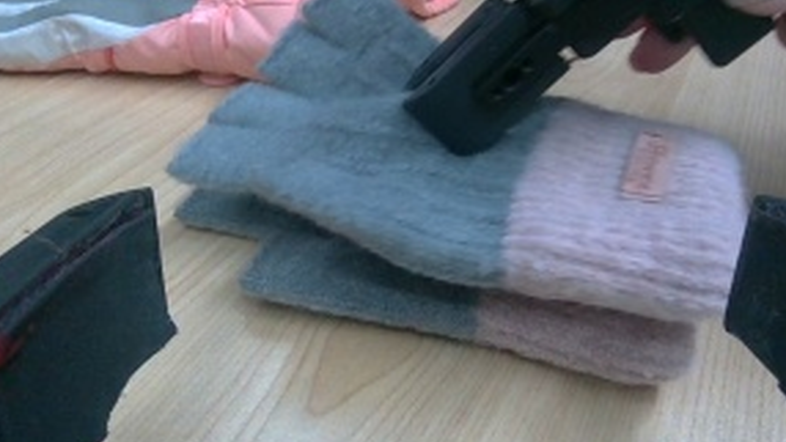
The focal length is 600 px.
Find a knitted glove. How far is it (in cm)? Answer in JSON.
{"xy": [311, 270], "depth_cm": 16.4}
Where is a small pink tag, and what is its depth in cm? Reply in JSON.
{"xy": [649, 157], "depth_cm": 15.2}
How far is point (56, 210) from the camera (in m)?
0.201
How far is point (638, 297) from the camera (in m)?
0.128
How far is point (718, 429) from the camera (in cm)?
13.8
